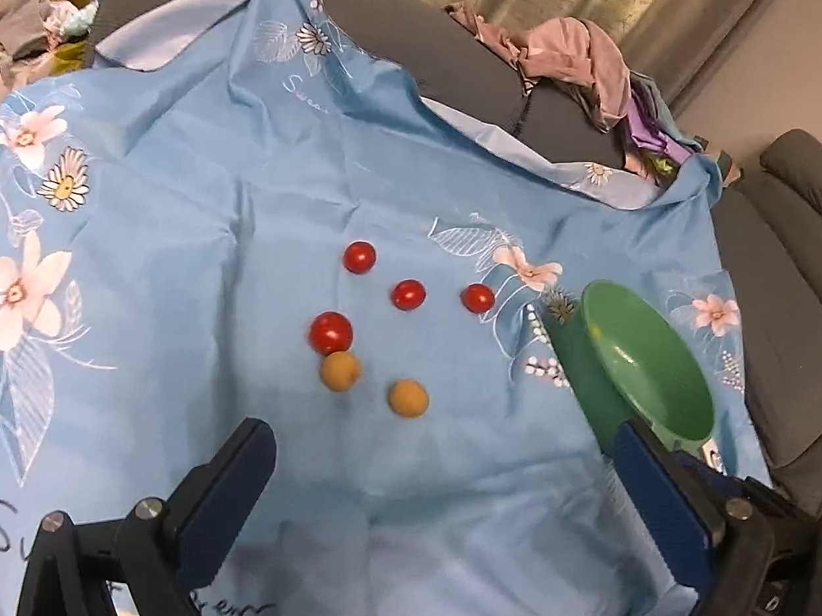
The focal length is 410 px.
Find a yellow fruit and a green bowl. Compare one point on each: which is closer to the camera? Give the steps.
Yellow fruit: at (340, 371), depth: about 24.9 cm
Green bowl: at (625, 363), depth: about 45.9 cm
Comparison: 24.9 < 45.9
Closer: yellow fruit
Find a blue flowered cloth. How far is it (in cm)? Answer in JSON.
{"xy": [130, 258], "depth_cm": 21.9}
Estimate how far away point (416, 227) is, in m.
0.392
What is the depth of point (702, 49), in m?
1.075
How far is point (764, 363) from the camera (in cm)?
67.8
